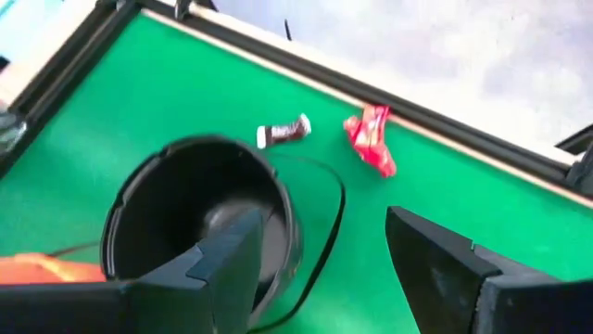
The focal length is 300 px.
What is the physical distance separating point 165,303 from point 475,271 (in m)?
0.058

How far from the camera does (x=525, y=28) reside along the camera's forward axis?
1338mm

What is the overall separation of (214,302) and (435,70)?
1513mm

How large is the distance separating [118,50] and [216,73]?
8.22 inches

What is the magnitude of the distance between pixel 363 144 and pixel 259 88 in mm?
187

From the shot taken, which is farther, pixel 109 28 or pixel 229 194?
pixel 109 28

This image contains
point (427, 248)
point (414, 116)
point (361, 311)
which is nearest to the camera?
point (427, 248)

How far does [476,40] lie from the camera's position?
1365 millimetres

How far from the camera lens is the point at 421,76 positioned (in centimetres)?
136.3

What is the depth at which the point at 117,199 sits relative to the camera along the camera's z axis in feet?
0.906

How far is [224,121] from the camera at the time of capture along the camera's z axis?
0.442 m

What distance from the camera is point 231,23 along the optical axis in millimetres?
485

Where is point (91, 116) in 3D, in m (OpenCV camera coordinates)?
(-0.347, -0.085, 0.493)

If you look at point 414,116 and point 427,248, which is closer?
point 427,248

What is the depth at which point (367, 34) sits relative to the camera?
58.87 inches

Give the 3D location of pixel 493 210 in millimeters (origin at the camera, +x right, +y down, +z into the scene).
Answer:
(218, 48, 339)

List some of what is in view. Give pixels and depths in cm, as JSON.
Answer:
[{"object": "brown candy", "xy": [283, 132], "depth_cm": 41.1}, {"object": "red candy", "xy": [371, 139], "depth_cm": 35.7}, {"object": "raised rail", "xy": [445, 121], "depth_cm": 37.0}]

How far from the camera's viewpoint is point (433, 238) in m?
0.078
